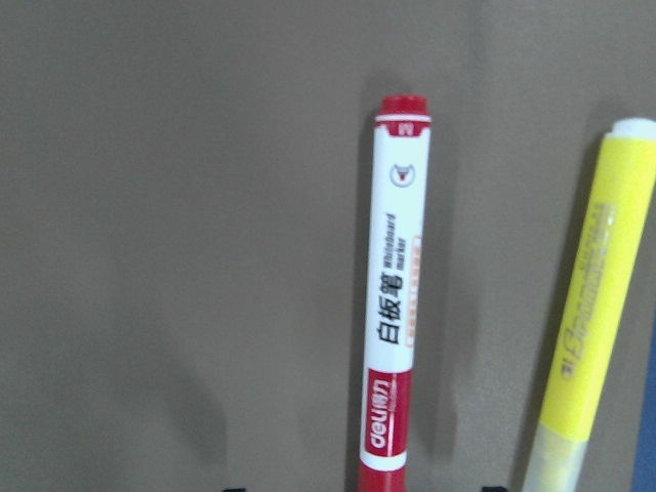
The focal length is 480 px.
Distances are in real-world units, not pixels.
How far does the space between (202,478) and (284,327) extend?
6.2 cm

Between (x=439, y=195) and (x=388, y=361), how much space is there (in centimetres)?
5.2

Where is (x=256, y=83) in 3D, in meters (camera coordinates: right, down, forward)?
(-0.021, -0.048, 0.139)

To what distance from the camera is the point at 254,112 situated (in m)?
0.141

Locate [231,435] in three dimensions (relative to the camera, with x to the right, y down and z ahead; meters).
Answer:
(-0.033, 0.063, 0.161)

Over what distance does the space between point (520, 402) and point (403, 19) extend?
12.7cm

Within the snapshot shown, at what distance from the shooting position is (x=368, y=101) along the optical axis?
0.141 m

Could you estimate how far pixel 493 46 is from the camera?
0.453ft

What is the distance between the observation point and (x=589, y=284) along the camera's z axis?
14.0 centimetres

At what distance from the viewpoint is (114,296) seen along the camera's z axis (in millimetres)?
151

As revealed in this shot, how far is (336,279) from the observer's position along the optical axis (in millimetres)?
151

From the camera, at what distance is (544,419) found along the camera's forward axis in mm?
152

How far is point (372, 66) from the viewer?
0.139 metres

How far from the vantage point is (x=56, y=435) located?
0.160 meters

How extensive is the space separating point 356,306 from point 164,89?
0.088 m

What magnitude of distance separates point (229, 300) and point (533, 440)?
0.372 feet

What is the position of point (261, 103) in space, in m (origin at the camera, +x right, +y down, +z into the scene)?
(-0.020, -0.043, 0.141)

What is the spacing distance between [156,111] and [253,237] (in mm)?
47
